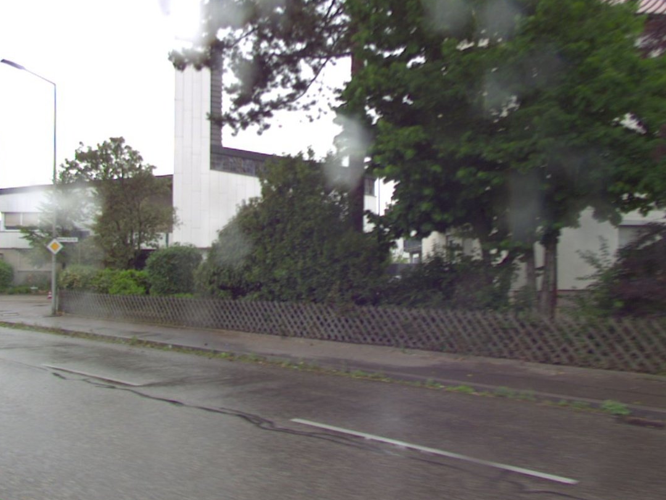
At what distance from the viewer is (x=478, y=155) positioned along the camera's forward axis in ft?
37.2

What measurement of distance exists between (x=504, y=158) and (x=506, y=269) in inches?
84.4

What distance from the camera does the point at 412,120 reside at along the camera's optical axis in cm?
1298

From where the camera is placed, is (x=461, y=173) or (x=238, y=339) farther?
(x=238, y=339)

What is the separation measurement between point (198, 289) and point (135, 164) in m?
6.22

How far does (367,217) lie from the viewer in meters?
14.9

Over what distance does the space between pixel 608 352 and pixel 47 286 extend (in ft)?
124

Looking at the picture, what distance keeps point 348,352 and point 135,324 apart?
8257 millimetres

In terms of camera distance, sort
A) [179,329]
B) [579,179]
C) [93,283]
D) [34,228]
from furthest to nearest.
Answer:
[34,228]
[93,283]
[179,329]
[579,179]

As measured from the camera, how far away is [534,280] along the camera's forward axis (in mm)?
11643

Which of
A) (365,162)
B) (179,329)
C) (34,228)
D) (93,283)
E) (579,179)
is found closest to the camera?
(579,179)

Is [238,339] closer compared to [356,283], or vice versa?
[356,283]

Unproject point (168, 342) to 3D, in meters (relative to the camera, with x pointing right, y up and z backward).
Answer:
(-3.70, -2.02, -13.59)

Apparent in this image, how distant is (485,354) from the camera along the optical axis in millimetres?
11018

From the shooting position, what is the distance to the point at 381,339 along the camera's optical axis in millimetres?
12450

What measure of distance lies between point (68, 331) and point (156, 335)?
138 inches

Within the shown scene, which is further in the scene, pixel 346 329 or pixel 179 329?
pixel 179 329

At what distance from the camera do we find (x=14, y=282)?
4227cm

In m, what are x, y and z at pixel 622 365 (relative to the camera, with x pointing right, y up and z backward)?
(4.37, -1.69, -9.65)

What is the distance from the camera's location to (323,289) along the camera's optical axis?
13.3 metres

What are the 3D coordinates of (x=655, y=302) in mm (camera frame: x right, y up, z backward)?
(5051, -801, -10043)

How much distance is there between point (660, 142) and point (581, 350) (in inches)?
131

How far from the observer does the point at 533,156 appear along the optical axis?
1018cm
